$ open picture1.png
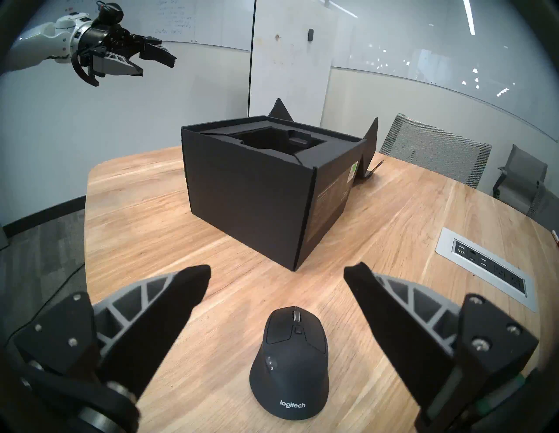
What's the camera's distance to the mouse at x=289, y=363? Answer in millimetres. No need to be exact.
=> Approximately 159 mm.
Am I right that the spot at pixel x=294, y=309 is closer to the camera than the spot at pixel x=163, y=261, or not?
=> Yes.
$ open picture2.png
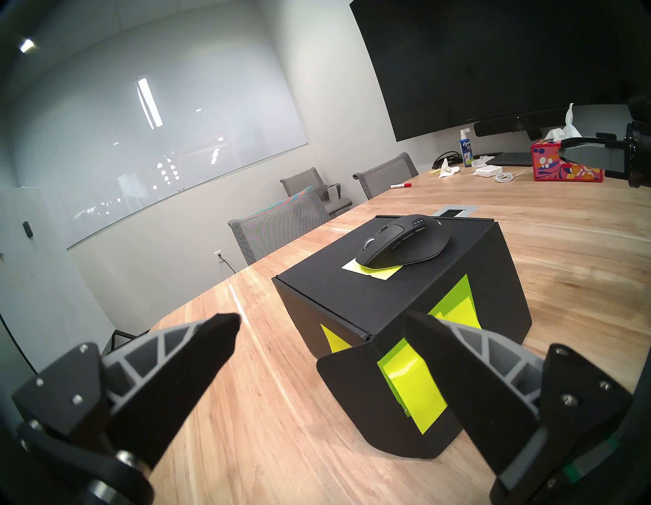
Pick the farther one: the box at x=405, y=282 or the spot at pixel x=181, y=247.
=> The spot at pixel x=181, y=247.
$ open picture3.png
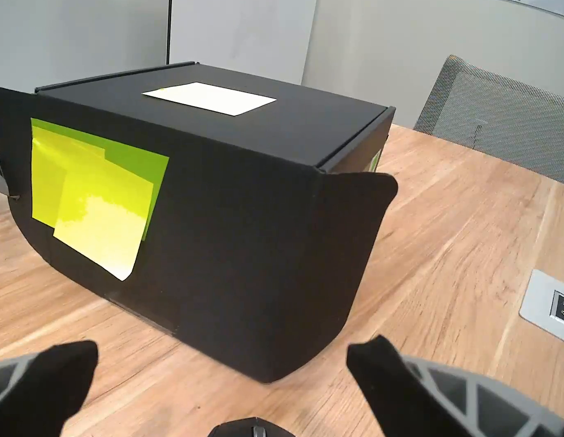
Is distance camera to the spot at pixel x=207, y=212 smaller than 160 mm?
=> No.
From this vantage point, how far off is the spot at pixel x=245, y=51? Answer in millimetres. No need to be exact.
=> Approximately 2374 mm.
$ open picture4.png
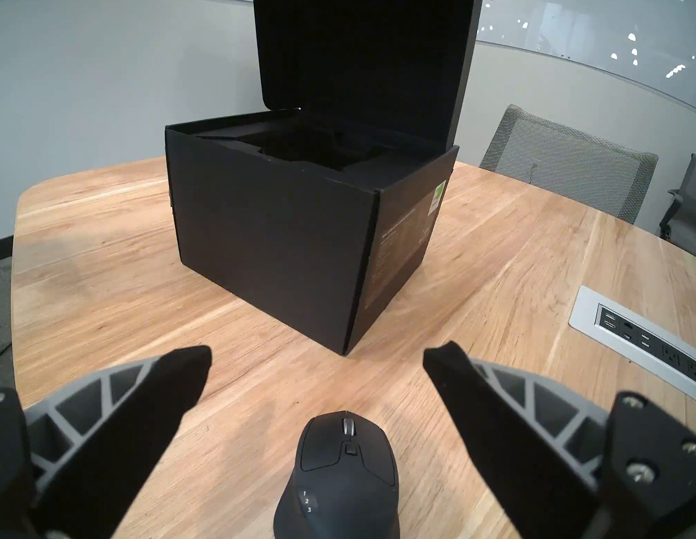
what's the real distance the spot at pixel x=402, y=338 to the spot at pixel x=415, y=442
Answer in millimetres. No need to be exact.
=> Approximately 106 mm.
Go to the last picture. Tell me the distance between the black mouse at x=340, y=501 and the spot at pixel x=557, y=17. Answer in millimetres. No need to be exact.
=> Approximately 2807 mm.
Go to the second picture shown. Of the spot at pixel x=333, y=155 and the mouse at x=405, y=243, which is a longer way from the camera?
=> The spot at pixel x=333, y=155.
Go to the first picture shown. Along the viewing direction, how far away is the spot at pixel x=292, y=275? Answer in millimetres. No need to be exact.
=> Approximately 288 mm.
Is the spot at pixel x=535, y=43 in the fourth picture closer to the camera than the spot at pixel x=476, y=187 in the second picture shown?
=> No.
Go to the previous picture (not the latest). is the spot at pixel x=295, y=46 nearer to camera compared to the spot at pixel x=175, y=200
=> No.
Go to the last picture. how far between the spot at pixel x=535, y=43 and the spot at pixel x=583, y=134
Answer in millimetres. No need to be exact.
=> Approximately 1751 mm.
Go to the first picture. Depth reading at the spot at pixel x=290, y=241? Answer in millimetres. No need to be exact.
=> Approximately 269 mm.
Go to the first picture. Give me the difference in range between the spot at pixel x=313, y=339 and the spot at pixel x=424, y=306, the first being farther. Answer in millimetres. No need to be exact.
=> Approximately 120 mm.
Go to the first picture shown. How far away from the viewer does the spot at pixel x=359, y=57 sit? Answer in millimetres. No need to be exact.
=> Approximately 2286 mm.
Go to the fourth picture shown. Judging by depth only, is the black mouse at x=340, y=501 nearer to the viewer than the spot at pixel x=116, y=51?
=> Yes.
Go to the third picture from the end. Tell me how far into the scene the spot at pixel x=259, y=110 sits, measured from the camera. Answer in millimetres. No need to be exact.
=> Approximately 2507 mm.
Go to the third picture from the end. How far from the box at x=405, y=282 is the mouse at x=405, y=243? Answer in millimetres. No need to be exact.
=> Approximately 52 mm.
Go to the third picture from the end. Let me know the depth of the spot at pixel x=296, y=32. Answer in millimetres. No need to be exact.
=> Approximately 2028 mm.
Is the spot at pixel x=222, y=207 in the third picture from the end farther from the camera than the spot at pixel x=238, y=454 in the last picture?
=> Yes.
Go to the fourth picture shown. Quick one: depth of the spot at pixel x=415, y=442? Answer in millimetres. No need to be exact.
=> Approximately 240 mm.
